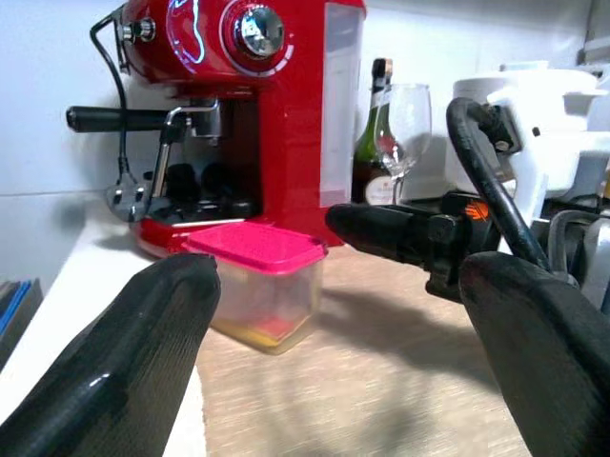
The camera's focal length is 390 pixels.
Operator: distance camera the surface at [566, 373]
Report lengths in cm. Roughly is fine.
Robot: 6 centimeters.
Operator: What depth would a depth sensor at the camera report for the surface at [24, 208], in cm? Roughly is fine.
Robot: 52 centimeters.
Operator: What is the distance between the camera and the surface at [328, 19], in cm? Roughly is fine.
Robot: 40 centimeters.
